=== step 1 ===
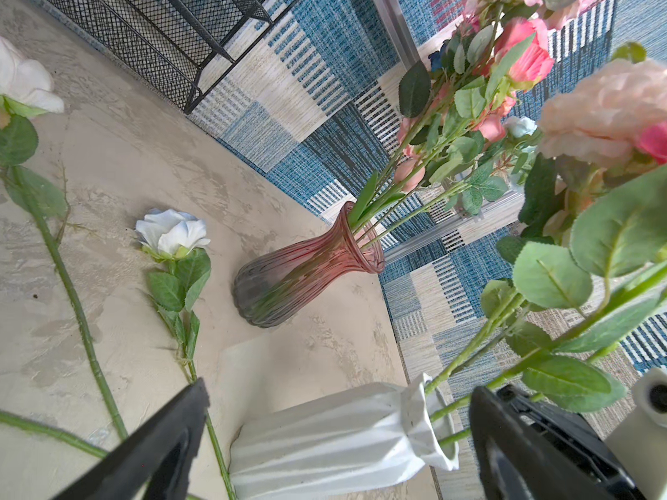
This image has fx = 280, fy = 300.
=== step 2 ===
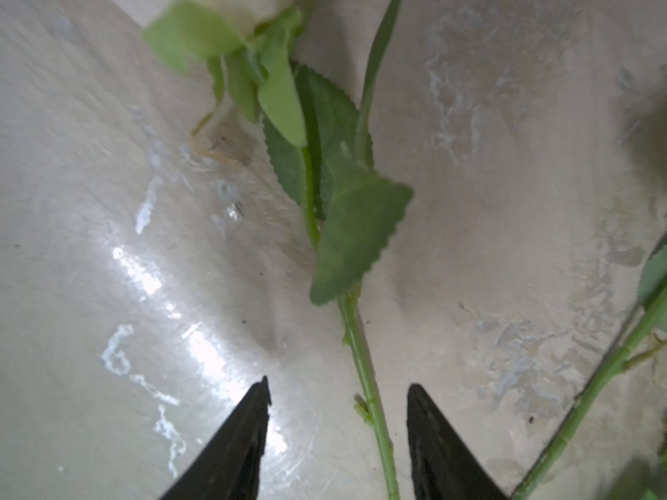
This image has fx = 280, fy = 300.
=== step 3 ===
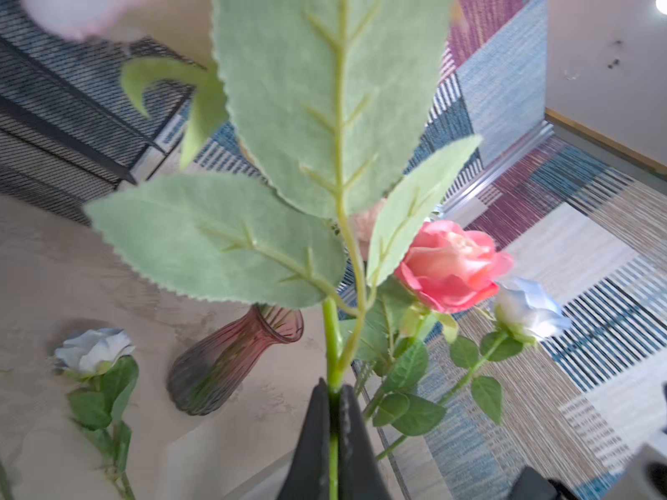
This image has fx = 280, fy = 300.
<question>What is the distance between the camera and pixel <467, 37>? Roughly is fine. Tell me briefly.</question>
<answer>574 mm or so.</answer>
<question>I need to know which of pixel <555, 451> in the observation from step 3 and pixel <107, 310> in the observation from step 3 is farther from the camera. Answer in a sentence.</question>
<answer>The farther one is pixel <555, 451> in the observation from step 3.</answer>
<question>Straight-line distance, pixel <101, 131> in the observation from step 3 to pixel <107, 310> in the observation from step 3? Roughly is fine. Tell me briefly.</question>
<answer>Somewhere around 274 mm.</answer>
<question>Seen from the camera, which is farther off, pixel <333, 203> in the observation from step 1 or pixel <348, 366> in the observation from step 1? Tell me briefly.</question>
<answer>Pixel <333, 203> in the observation from step 1 is more distant.</answer>
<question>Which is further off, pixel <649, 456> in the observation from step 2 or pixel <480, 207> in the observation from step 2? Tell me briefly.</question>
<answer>Pixel <649, 456> in the observation from step 2 is further away.</answer>
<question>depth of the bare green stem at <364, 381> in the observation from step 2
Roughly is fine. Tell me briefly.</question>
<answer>120 mm or so.</answer>
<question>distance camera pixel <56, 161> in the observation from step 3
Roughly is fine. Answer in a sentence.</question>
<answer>The camera is 451 mm from pixel <56, 161> in the observation from step 3.</answer>
